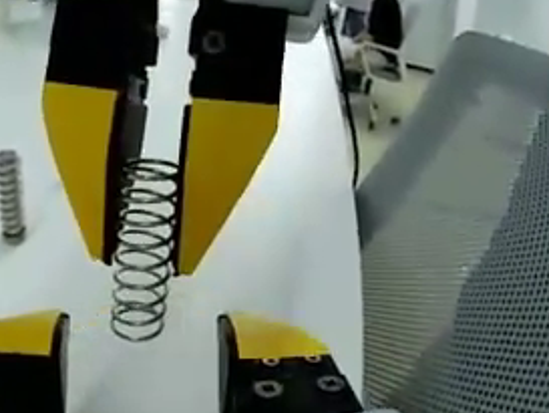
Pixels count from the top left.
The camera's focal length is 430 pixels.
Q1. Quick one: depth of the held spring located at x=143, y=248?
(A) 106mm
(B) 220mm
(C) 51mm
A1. A

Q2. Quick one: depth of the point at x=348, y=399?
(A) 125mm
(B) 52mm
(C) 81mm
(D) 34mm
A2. C

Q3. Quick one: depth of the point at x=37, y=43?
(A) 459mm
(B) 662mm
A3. B

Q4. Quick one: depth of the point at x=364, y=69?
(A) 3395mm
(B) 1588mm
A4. A

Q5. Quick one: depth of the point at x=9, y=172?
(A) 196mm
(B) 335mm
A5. A

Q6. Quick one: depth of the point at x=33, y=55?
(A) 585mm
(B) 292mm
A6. A

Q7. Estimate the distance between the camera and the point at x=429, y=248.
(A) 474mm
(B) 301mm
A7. B

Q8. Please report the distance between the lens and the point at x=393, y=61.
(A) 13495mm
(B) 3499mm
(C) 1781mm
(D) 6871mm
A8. B

